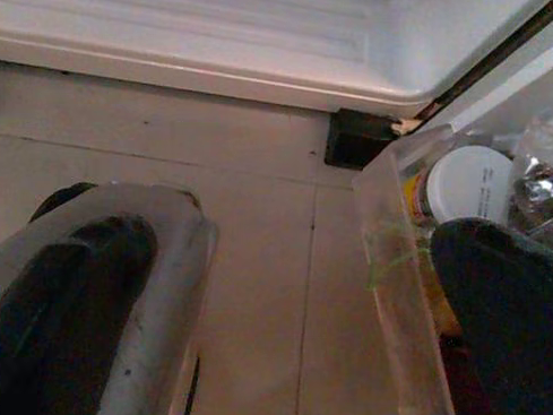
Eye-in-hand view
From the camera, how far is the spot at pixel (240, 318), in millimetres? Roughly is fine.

499

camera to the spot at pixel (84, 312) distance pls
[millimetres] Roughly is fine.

71

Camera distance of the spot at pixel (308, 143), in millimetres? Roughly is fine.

520

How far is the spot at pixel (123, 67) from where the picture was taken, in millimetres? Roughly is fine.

483

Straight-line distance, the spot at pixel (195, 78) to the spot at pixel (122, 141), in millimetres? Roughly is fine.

106

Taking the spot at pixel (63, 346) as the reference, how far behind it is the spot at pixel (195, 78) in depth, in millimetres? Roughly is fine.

428

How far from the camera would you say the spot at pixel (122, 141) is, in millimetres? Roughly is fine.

493

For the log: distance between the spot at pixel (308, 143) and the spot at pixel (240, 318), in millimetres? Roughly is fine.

208

